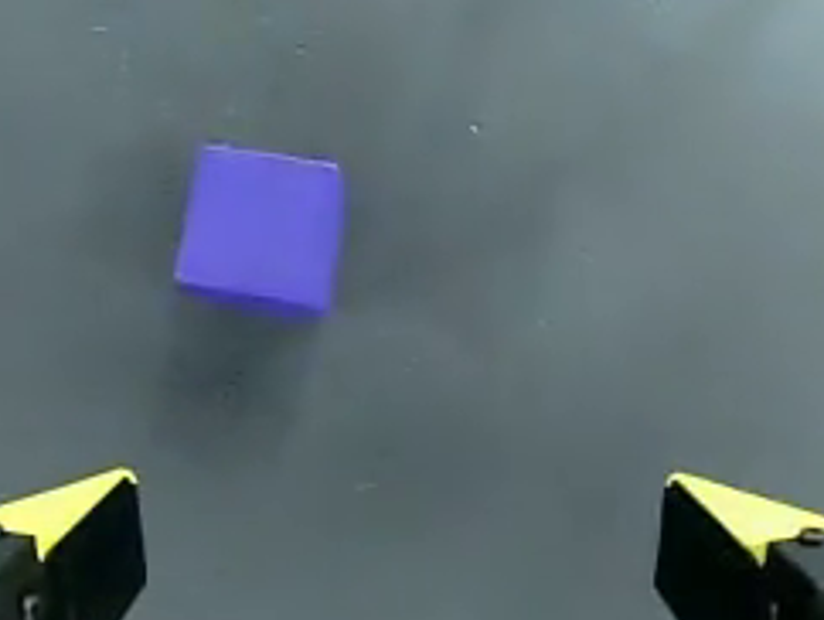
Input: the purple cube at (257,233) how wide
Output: 33mm
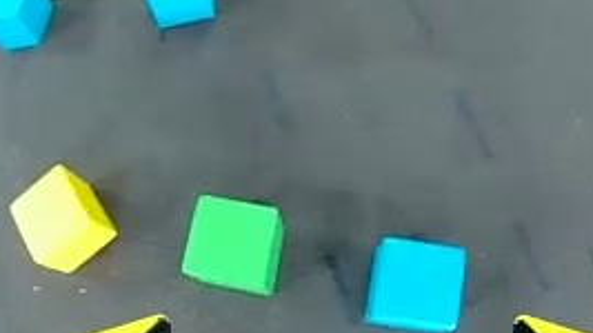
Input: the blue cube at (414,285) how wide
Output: 33mm
